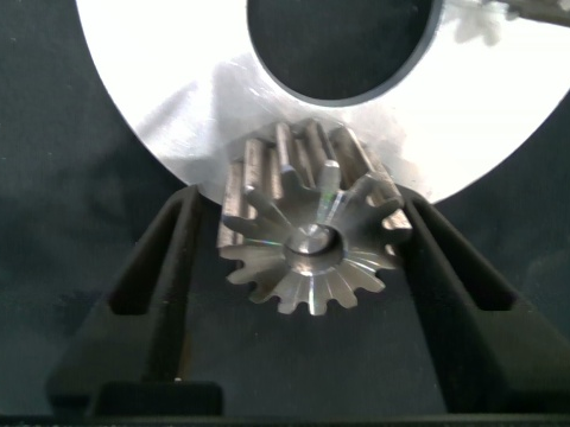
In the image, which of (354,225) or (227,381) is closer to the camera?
(354,225)

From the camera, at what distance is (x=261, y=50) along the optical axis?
107 mm

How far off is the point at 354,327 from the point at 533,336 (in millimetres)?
104

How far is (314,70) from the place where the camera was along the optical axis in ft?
0.364

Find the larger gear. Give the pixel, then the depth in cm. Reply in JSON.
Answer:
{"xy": [306, 237], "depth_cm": 10.9}

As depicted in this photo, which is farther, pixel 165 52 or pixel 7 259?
pixel 7 259

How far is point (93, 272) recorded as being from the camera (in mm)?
152

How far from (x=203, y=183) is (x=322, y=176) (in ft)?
0.151

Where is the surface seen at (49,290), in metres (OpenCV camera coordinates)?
(-0.100, 0.033, 0.157)

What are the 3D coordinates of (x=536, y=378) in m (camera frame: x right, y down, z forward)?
(0.042, 0.028, 0.067)

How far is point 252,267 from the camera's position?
0.106 meters

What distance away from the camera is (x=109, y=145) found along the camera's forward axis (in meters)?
0.122

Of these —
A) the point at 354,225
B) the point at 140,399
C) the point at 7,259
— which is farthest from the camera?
the point at 7,259

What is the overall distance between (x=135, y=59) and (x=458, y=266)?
9.8 cm

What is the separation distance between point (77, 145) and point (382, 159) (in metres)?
0.098

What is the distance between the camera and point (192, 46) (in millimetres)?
102

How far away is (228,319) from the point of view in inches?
6.59

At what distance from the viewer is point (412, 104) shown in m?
0.113
